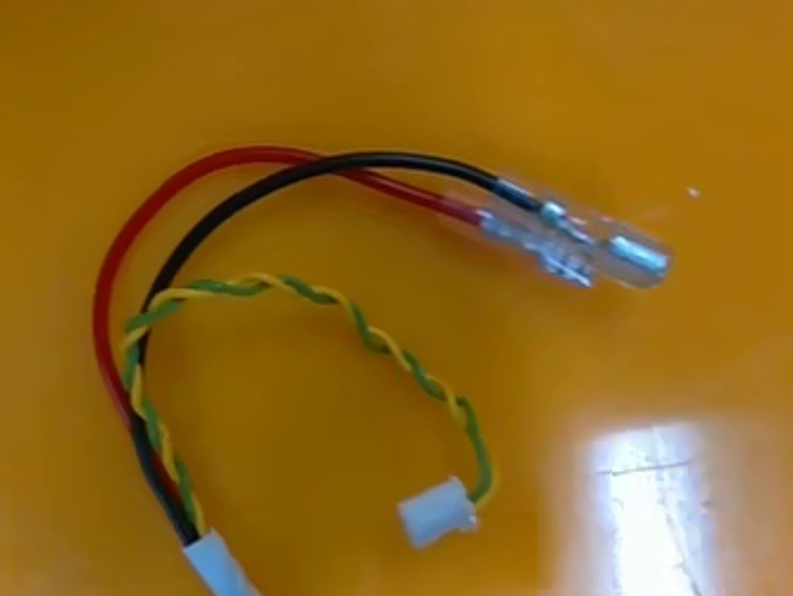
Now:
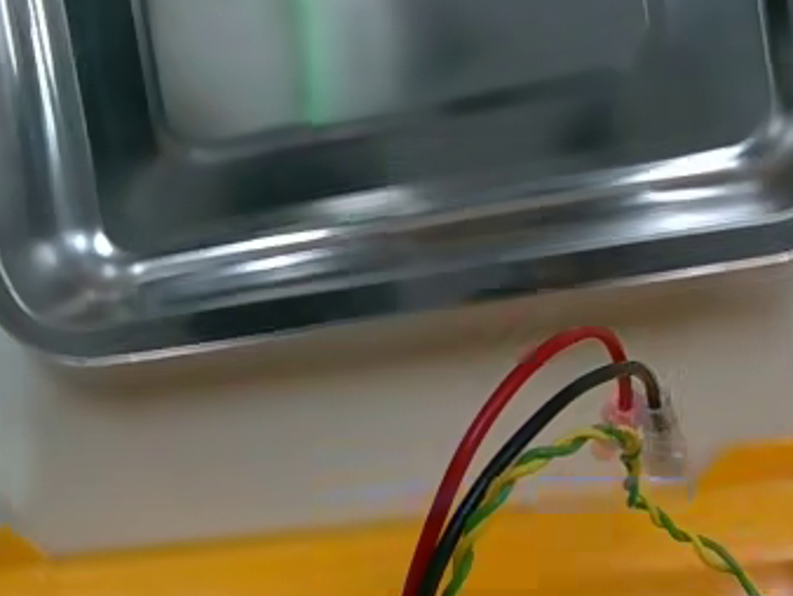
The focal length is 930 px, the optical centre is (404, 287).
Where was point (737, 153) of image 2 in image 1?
out of view
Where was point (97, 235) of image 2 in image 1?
out of view
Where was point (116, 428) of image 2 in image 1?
out of view
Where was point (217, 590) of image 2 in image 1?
out of view
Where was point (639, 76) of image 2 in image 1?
out of view
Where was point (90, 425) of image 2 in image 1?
out of view
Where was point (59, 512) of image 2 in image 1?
out of view
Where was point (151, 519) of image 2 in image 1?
out of view
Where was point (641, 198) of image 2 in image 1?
out of view
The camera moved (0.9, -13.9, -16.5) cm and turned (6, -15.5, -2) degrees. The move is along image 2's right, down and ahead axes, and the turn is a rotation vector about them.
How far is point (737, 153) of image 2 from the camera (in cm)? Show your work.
Same point in image 1: out of view, so can't triangulate
Depth by eye ≈ 25.1 cm
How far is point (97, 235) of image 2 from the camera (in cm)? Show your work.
Same point in image 1: out of view, so can't triangulate
Depth by eye ≈ 29.1 cm
